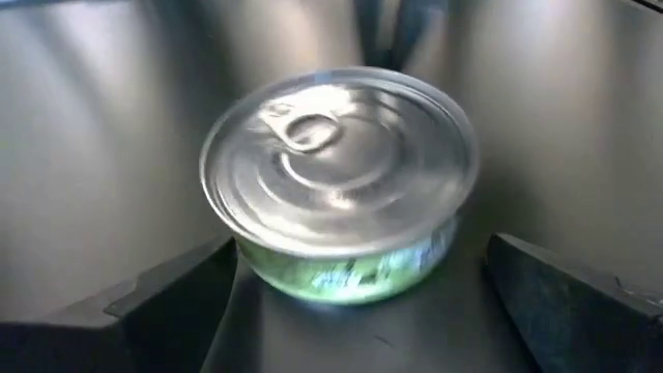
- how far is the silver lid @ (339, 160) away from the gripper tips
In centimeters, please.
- 3.0 cm
